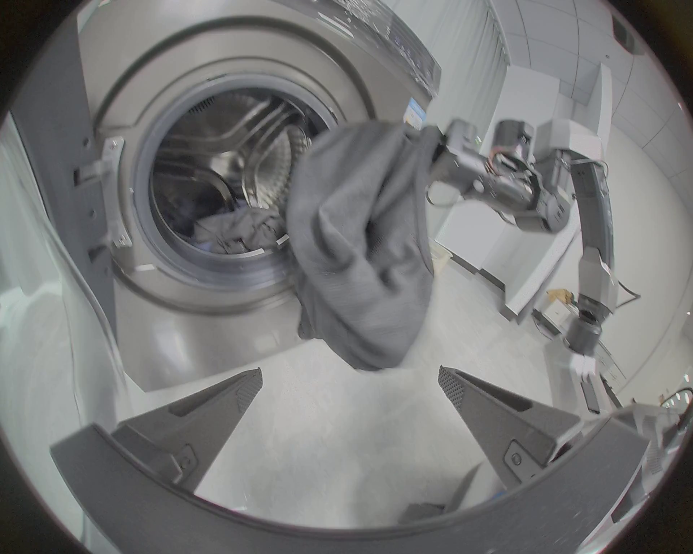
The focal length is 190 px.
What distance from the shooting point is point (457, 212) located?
2062 mm

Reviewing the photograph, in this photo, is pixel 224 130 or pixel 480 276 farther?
pixel 480 276

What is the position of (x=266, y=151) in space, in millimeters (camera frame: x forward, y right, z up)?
(422, -211, 336)

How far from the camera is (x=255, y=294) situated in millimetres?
338

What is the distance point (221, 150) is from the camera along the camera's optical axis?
1.129ft

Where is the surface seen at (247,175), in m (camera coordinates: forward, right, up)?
(0.424, -0.259, 0.267)

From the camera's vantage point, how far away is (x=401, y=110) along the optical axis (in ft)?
0.871

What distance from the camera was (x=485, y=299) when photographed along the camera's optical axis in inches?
61.24

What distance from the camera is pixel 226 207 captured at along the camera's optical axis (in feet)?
1.473

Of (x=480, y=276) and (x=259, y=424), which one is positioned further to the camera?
(x=480, y=276)

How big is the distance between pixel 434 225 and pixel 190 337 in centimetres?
239.9

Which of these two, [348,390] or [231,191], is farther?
[348,390]

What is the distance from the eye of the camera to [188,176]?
337mm

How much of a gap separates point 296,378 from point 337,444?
211 millimetres

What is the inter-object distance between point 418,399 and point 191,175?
0.927 metres

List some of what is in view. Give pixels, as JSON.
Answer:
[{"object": "garment", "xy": [361, 245]}]

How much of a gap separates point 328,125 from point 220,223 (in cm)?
28.2

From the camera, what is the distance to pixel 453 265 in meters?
2.086
